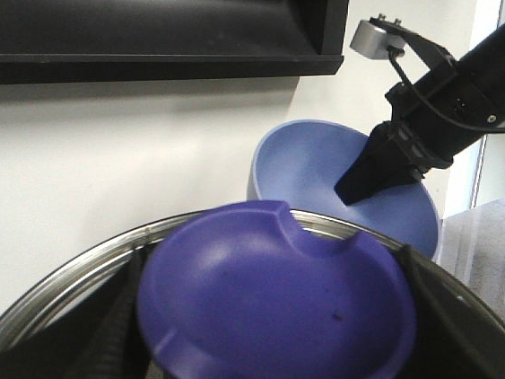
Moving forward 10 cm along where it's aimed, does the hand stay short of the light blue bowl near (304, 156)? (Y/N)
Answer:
Y
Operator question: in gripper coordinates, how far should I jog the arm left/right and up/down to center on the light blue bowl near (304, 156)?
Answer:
2.8 cm right, then 6.1 cm down
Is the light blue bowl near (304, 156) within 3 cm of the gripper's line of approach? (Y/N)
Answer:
N
